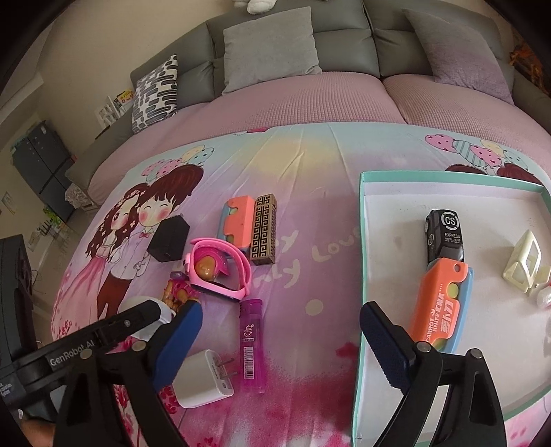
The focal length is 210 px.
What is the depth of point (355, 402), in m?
0.092
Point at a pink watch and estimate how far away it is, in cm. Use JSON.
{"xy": [217, 289], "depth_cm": 16.6}
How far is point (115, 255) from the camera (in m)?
0.284
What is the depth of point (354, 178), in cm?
22.7
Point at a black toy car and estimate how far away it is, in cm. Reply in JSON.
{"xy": [444, 241], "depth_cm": 12.5}
